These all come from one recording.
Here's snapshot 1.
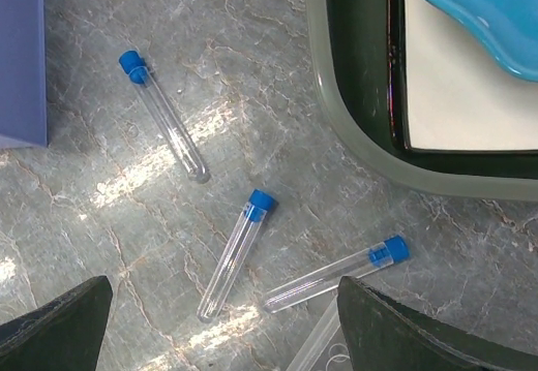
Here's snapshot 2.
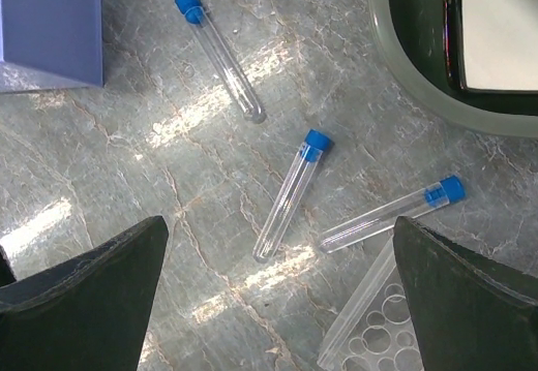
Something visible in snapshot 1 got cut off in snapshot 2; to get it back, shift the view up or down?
up
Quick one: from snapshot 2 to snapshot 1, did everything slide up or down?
down
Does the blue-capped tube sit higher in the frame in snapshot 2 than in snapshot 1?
yes
